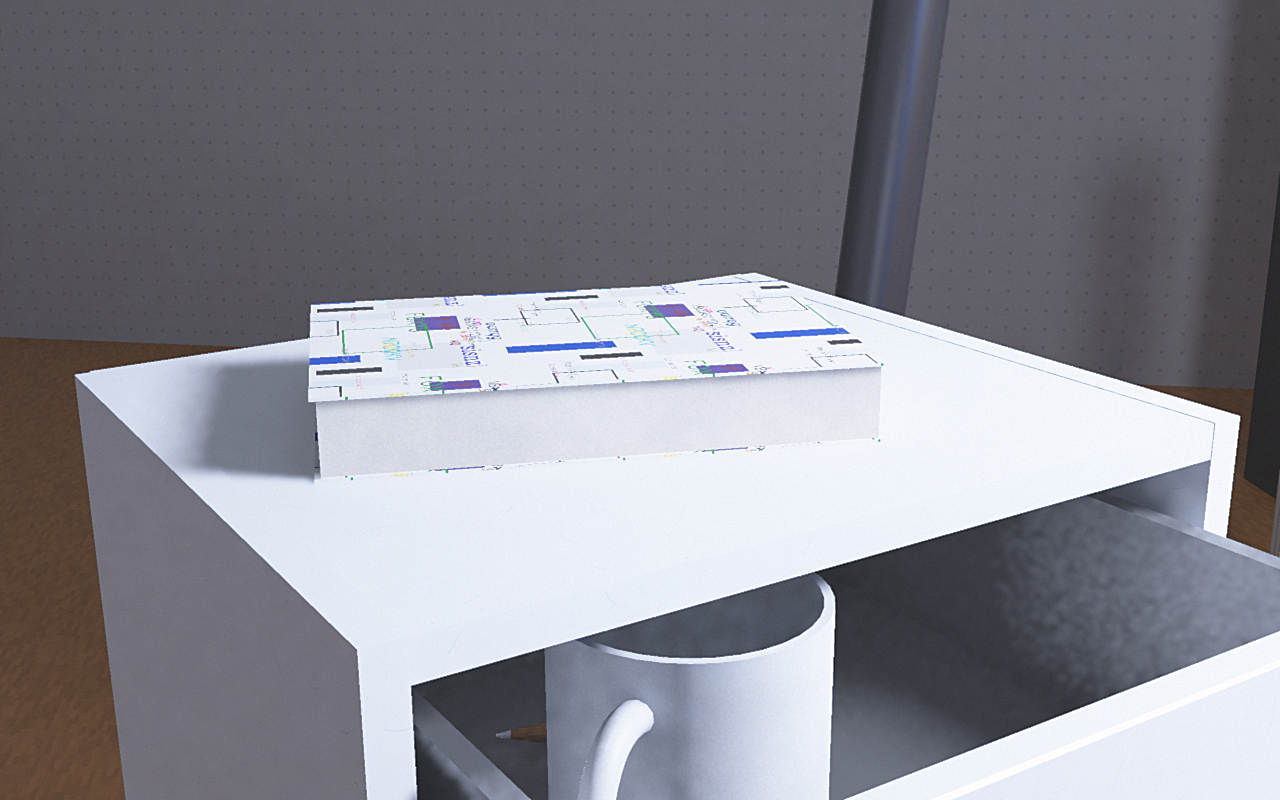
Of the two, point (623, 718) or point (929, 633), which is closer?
point (623, 718)

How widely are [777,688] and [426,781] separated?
0.098 m

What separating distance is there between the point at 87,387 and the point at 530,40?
3917mm

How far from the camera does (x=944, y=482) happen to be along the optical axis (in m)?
0.459

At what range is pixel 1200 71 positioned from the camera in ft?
13.296

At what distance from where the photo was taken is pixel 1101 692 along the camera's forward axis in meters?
0.554

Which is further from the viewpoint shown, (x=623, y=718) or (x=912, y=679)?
(x=912, y=679)

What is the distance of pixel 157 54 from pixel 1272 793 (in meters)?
4.598

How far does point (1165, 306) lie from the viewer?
4.248 m

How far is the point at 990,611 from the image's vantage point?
1.956 ft

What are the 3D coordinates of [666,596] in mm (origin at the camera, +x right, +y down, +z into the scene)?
(7, 52, 401)

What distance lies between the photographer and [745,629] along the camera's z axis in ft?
1.599

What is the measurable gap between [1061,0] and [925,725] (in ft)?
12.608

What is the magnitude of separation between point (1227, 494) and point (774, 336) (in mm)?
167

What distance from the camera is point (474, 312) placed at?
21.91 inches

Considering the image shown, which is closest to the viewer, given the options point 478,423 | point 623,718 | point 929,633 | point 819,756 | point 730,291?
point 623,718

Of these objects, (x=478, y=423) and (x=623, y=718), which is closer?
(x=623, y=718)

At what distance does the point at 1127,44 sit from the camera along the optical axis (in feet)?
13.335

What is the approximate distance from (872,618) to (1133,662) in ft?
0.418

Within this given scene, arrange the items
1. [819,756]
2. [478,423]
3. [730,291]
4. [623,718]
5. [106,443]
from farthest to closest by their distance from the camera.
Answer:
[730,291], [106,443], [478,423], [819,756], [623,718]

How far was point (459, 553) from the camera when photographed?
1.341 feet

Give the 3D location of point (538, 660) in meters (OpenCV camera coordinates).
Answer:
(-0.040, 0.103, 0.602)

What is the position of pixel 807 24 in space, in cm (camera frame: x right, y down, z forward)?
(46.3, -103.8, 419.3)
